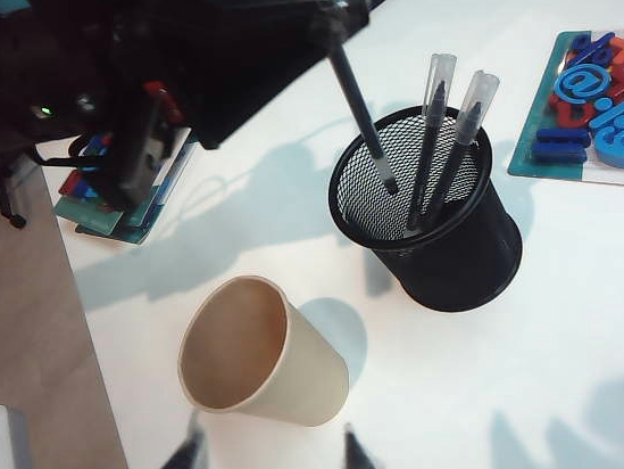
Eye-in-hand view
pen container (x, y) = (456, 256)
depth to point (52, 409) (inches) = 64.2
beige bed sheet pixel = Beige bed sheet not visible.
